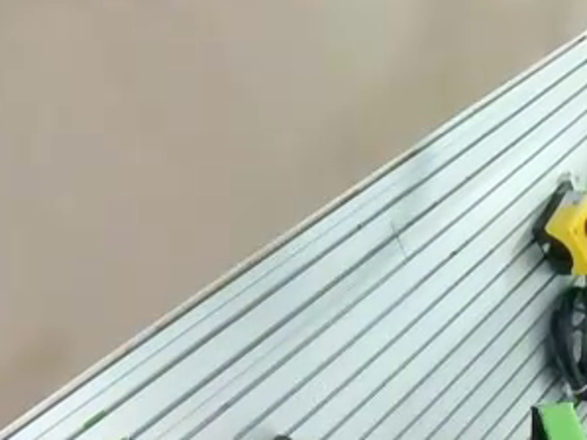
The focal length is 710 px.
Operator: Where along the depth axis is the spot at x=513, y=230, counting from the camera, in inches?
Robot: 32.5 inches
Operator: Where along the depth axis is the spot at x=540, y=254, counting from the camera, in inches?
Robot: 33.7 inches
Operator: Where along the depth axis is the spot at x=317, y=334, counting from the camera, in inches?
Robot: 25.8 inches
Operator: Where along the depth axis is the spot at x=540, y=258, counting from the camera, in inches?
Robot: 33.6 inches
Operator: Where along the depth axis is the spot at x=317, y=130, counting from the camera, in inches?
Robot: 19.3 inches
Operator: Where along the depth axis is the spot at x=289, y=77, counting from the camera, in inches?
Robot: 18.8 inches
